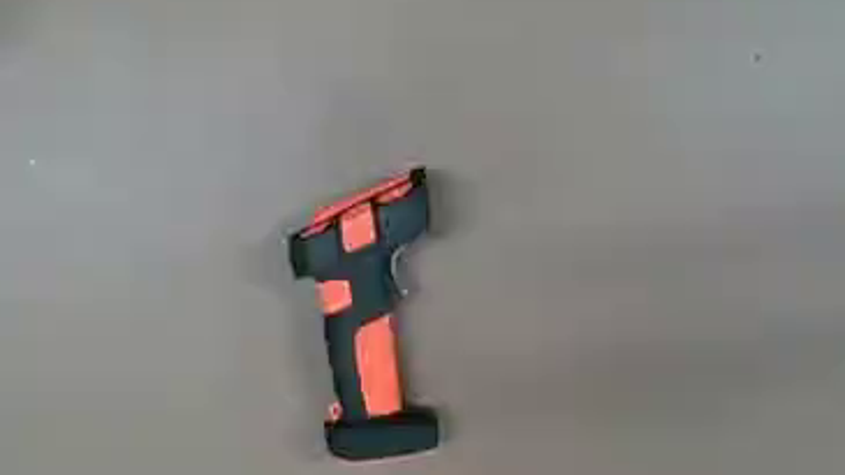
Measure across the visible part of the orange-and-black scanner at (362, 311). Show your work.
True span ≈ 18.5 cm
Endpoints: (358, 193), (369, 457)
Span in pixels = sqrt((369 - 358)^2 + (457 - 193)^2) = 264 px
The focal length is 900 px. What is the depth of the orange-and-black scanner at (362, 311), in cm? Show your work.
Distance from the camera = focal length * true span / span in pixels = 900 * 18.5 / 264 = 63.1 cm
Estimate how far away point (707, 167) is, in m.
0.627
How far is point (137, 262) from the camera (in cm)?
63.8
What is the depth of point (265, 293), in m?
0.641
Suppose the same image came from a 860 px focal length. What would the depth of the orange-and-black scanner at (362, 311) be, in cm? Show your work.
Distance from the camera = focal length * true span / span in pixels = 860 * 18.5 / 264 = 60.3 cm
